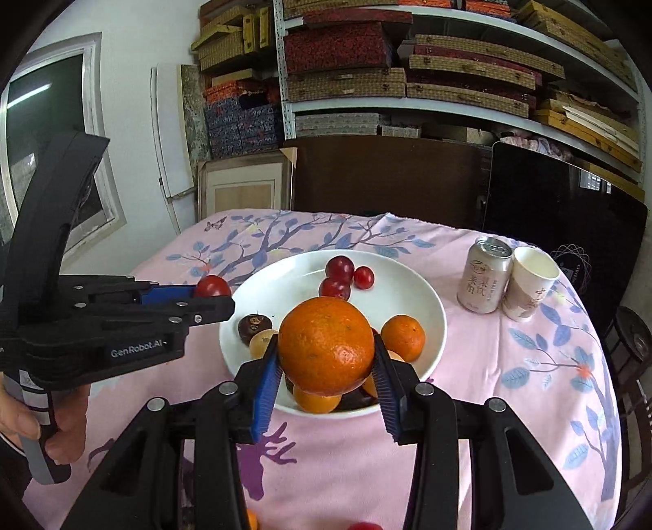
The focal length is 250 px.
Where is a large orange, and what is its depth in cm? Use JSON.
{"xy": [324, 335], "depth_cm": 10.0}
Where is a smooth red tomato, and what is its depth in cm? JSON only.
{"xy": [211, 285], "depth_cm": 17.1}
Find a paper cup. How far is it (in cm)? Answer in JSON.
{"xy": [535, 271], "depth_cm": 23.6}
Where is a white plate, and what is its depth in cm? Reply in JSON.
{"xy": [290, 280], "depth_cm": 35.8}
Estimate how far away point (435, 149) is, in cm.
85.0
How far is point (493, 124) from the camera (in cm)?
78.5
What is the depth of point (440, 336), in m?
0.235
